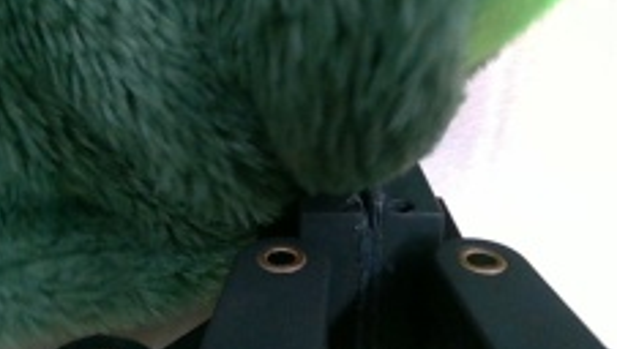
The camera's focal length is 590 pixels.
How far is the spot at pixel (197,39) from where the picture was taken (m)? 0.077 m
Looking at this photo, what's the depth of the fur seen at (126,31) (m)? 0.077 m
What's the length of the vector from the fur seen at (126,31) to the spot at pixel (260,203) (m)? 0.029 m
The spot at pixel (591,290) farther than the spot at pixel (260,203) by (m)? 0.034 m
